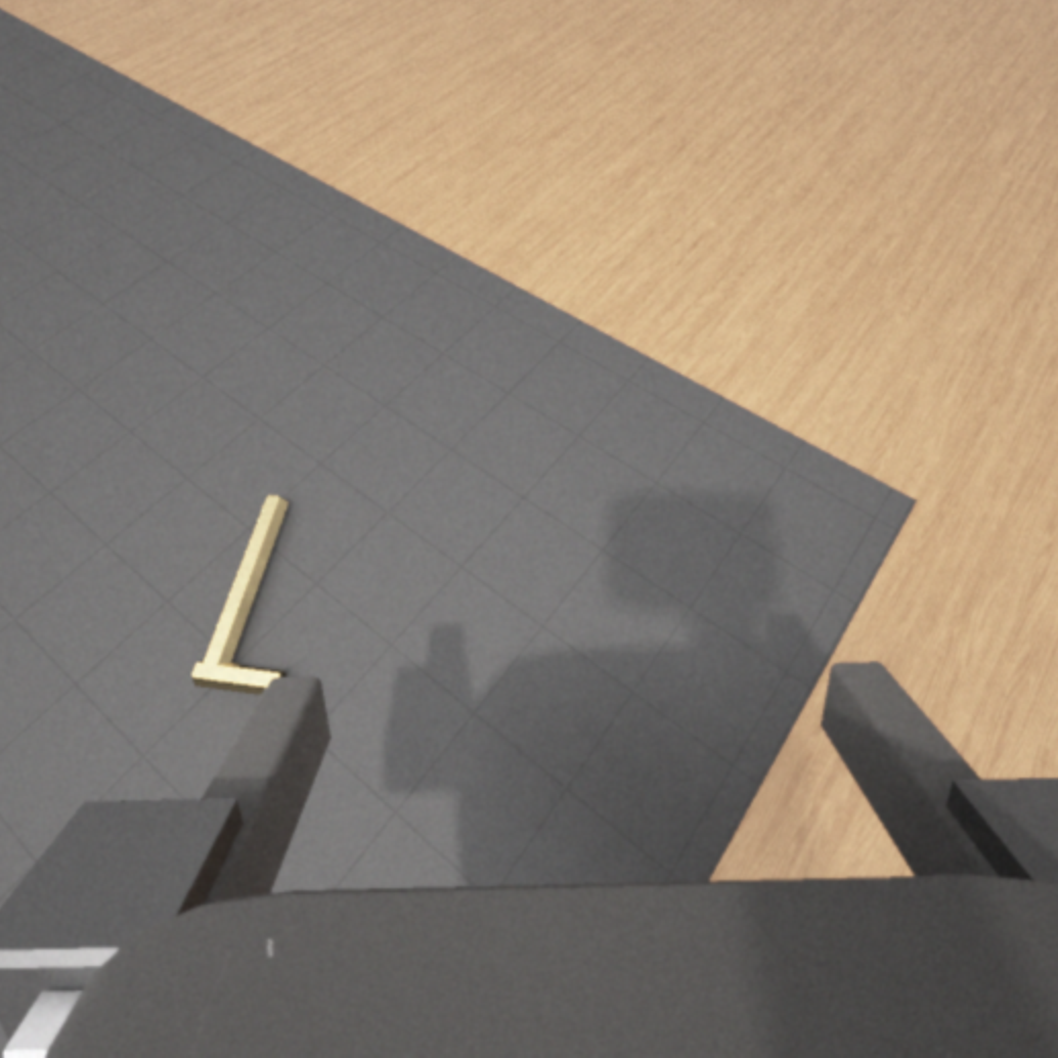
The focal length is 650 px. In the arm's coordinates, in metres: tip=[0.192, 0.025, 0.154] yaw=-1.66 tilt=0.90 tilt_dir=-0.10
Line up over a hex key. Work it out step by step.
Hex key: at (238, 610)
Going straight down, the gripper lands at: (555, 771)
Offset right in the image ≈ -0.101 m
Offset up in the image ≈ 0.048 m
Image right, in the arm's axes = (cos(yaw), sin(yaw)) = (cos(-1.66), sin(-1.66)) = (-0.089, -0.996)
Image up, in the arm's axes = (-sin(yaw), cos(yaw)) = (0.996, -0.089)
Move = offset right × image right + offset up × image up = -0.101 × (-0.089, -0.996) + 0.048 × (0.996, -0.089) = (0.057, 0.096) m
New position = tip + move = (0.192, 0.025) + (0.057, 0.096) = (0.249, 0.121) m
Distance to move = √(0.057² + 0.096²) = 0.112 m
Lined up already (within 0.02 m)? 0.112 ≥ 0.02, so no
